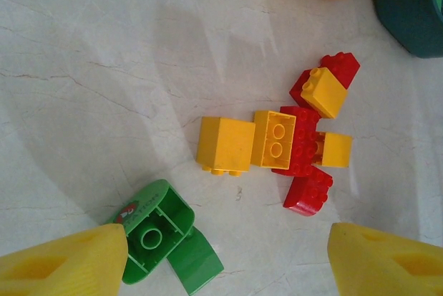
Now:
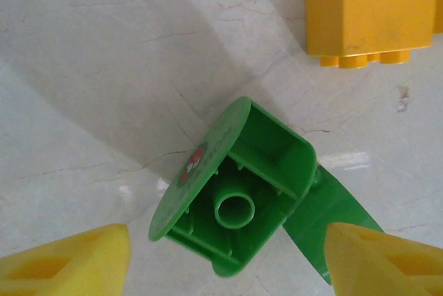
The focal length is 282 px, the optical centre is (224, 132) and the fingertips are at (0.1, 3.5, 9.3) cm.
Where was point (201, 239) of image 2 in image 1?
[129, 253]
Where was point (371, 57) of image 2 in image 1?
[225, 171]
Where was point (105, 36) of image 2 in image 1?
[88, 129]
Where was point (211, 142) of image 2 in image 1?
[142, 201]
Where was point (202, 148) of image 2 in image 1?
[134, 204]
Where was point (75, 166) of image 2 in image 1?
[35, 206]
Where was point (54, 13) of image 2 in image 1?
[62, 110]
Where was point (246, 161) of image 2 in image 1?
[164, 212]
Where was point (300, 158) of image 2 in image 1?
[186, 216]
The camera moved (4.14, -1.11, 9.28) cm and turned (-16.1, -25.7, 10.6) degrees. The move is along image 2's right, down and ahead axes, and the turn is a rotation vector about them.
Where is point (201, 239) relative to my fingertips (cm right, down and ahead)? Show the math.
Same point in image 1: (129, 253)
Lens distortion: small
With the camera's turn undone = (129, 253) rotated by (16.1, 25.7, -10.6) degrees = (276, 167)
Parallax in x = 276 − 201 = 75 px
Pixels from centre = 276 − 224 = 52 px
Depth = (focal length × move right − pixels from centre × move ahead) ÷ parallax = (282 × 4.14 − 52 × 9.28) ÷ 75 = (1167.48 − 482.56) ÷ 75 = 684.92 ÷ 75 = 9.1 cm
Right of the camera = (x − centre x) × depth ÷ focal length = (201 − 224) × 9.1 ÷ 282 = -0.7 cm
Down from the camera = (y − centre y) × depth ÷ focal length = (239 − 132) × 9.1 ÷ 282 = 3.5 cm
From the fingertips = (right, down, depth) − fingertips = (-0.7, 3.5, 9.1) − (0.1, 3.5, 9.3) = (-0.8, 0.0, -0.2) cm
Between the fingers? yes
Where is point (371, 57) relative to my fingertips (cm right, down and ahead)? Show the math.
Same point in image 1: (225, 171)
Lens distortion: small
With the camera's turn undone = (225, 171) rotated by (16.1, 25.7, -10.6) degrees = (362, 76)
Parallax in y = 76 − 57 = 19 px
Pixels from centre = 76 − 132 = -56 px
Depth = (focal length × move down − pixels from centre × move ahead) ÷ parallax = (282 × (-1.11) − (-56) × 9.28) ÷ 19 = (-313.02 − (-519.68)) ÷ 19 = 206.66 ÷ 19 = 10.9 cm
Right of the camera = (x − centre x) × depth ÷ focal length = (371 − 224) × 10.9 ÷ 282 = 5.7 cm
Down from the camera = (y − centre y) × depth ÷ focal length = (57 − 132) × 10.9 ÷ 282 = -2.9 cm
From the fingertips = (right, down, depth) − fingertips = (5.7, -2.9, 10.9) − (0.1, 3.5, 9.3) = (5.6, -6.4, 1.6) cm
Between the fingers? no
